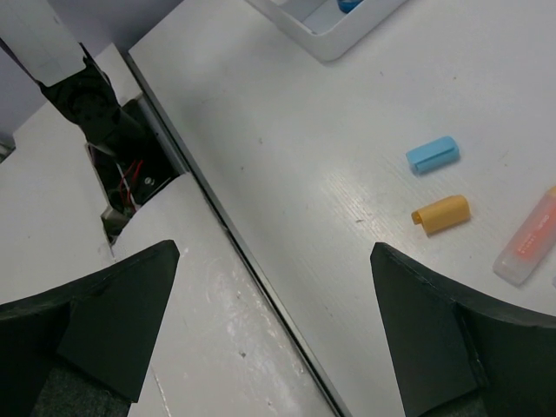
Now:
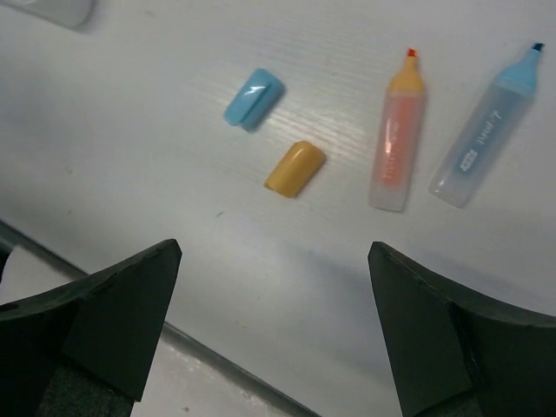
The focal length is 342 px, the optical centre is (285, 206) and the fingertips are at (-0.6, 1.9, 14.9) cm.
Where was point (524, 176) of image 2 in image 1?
out of view
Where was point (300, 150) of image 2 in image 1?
[456, 200]
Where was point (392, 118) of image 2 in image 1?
[544, 211]
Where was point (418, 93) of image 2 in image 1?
out of view
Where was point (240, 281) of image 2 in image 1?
[347, 277]
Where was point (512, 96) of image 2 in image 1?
out of view
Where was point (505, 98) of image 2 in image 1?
out of view
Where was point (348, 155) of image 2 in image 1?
[492, 223]
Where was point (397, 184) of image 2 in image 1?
[527, 261]
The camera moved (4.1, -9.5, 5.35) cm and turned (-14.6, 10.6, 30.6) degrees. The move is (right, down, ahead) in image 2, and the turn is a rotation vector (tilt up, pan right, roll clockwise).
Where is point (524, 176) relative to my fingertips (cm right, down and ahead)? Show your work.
In image 1: out of view, so can't triangulate
Depth ≈ 20.5 cm
Right of the camera ≈ 14.5 cm
Down from the camera ≈ -1.8 cm
Offset = (right, down, depth) - fingertips = (14.5, -1.8, 20.5) - (-0.6, 1.9, 14.9) = (15.1, -3.7, 5.6) cm
Between the fingers? no
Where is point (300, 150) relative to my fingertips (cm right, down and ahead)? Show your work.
In image 1: (456, 200)
Lens distortion: small
With the camera's turn undone = (456, 200) rotated by (14.6, -10.6, -30.6) degrees = (345, 46)
Disparity in y = 46 - 150 = -104 px
Pixels from centre = 46 - 206 = -160 px
Depth = (focal length × move down - pixels from centre × move ahead) / disparity = (342 × (-9.5) - (-160) × 5.35) / (-104) = (-3249 - (-856)) / (-104) = -2393 / (-104) = 23.0 cm
Right of the camera = (x - centre x) × depth / focal length = (300 - 285) × 23.0 / 342 = 1.0 cm
Down from the camera = (y - centre y) × depth / focal length = (150 - 206) × 23.0 / 342 = -3.8 cm
Offset = (right, down, depth) - fingertips = (1.0, -3.8, 23.0) - (-0.6, 1.9, 14.9) = (1.6, -5.7, 8.1) cm
Between the fingers? no
